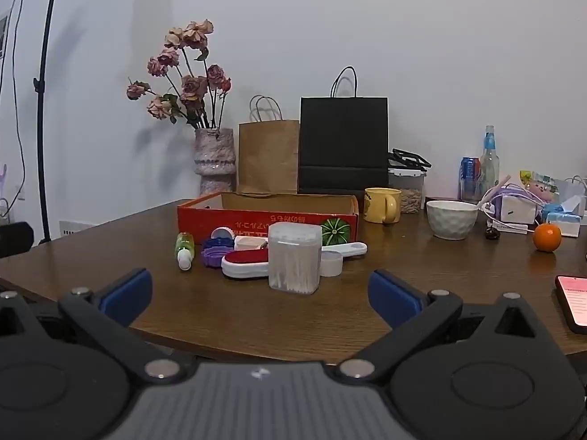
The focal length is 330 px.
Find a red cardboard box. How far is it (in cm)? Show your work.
Position in the image: (249, 214)
Edge pixels: (177, 218), (357, 216)
Span in pixels = sqrt((357 - 177)^2 + (218 - 216)^2) = 180 px
Physical span ≈ 32.4 cm
Distance from the camera = focal length * physical span / span in pixels = 330 * 32.4 / 180 = 59.4 cm
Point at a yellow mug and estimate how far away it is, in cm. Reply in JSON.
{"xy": [380, 200], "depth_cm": 76.1}
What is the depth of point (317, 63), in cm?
99.3
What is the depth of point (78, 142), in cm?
134.2
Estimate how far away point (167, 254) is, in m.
0.556
